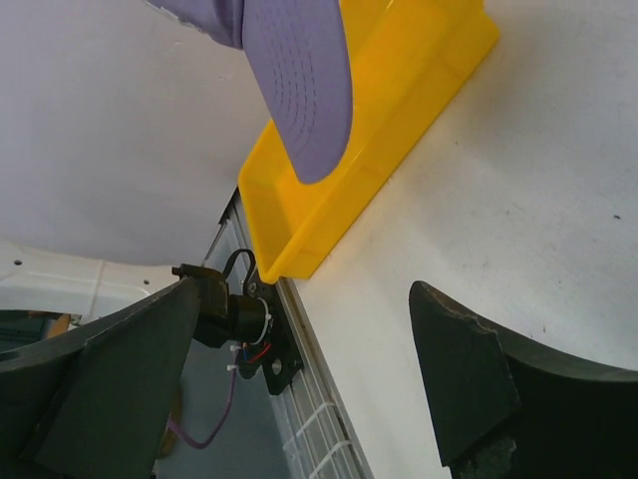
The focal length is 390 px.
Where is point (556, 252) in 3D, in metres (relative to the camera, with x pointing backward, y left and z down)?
(-0.272, -0.167, 0.005)

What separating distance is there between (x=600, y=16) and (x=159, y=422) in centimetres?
38.4

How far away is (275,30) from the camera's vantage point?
0.17 metres

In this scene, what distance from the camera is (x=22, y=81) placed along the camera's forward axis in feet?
1.84

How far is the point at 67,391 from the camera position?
7.3 centimetres

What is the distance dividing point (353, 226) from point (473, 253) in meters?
0.17

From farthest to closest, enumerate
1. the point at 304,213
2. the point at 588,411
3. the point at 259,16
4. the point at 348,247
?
the point at 304,213, the point at 348,247, the point at 259,16, the point at 588,411

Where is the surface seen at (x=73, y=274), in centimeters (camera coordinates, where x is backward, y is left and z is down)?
(-40.6, 25.9, 3.1)

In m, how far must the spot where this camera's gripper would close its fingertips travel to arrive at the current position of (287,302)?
0.39

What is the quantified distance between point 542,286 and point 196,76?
58.8cm

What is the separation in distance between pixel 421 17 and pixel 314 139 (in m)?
0.36

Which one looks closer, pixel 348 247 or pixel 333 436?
pixel 333 436

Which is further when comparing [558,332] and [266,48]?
[558,332]

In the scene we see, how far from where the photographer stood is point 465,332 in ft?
0.32

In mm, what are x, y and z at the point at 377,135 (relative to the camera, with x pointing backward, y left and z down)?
(-380, -56, -107)

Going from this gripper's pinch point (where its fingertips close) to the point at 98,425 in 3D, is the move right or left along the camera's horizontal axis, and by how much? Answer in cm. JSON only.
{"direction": "left", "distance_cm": 4.1}

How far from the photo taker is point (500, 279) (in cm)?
30.0

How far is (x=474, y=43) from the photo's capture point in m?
0.35

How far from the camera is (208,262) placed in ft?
2.74

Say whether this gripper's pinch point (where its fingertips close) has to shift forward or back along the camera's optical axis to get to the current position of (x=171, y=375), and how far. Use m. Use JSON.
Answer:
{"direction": "back", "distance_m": 0.024}

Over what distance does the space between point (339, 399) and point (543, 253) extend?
0.25 meters

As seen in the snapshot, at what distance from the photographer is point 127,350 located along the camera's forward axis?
95 mm

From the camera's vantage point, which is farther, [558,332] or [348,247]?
[348,247]

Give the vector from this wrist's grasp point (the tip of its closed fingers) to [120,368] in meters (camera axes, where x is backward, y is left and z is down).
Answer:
(0.057, 0.041, 0.013)

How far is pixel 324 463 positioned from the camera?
40.3 centimetres

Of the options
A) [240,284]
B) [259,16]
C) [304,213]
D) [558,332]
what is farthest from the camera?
[240,284]

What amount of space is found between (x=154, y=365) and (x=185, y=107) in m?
0.63
